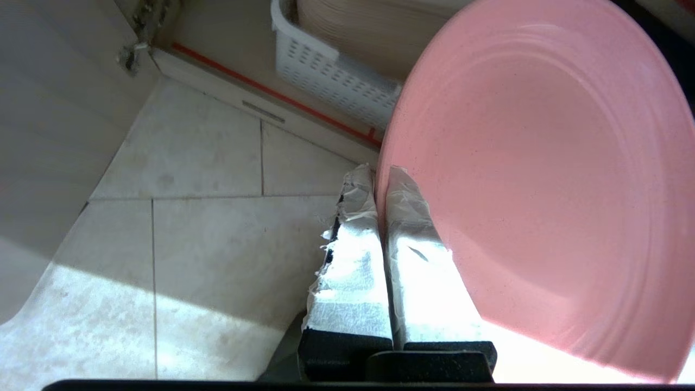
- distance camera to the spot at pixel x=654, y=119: 0.166 meters.
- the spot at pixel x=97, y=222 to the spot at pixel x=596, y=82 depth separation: 0.392 meters.
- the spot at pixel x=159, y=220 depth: 0.586 meters.
